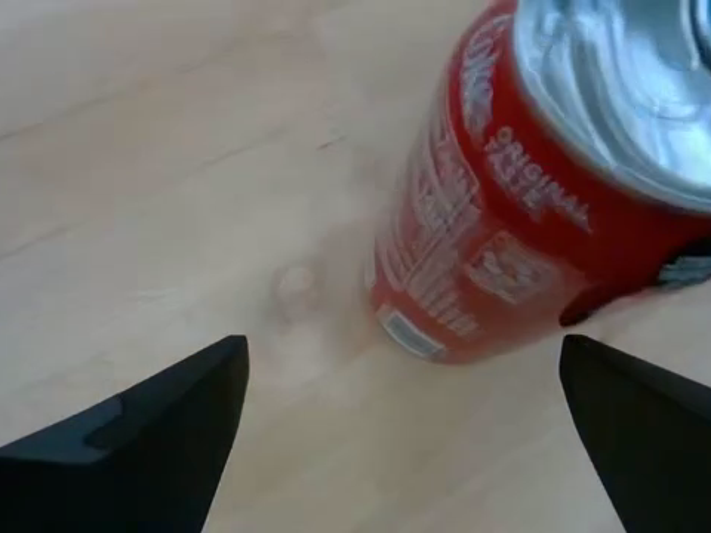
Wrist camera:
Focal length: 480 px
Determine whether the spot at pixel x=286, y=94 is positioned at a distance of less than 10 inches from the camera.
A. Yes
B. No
A.
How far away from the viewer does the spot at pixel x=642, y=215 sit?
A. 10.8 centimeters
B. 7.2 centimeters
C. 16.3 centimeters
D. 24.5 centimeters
B.
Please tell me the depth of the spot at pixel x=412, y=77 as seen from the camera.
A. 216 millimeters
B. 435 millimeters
A.
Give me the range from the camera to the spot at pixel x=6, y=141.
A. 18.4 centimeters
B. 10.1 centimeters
A.
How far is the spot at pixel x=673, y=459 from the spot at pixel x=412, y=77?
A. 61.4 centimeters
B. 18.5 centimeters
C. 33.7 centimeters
B.
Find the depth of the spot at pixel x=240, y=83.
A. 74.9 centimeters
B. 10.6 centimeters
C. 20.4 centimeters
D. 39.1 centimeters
C.
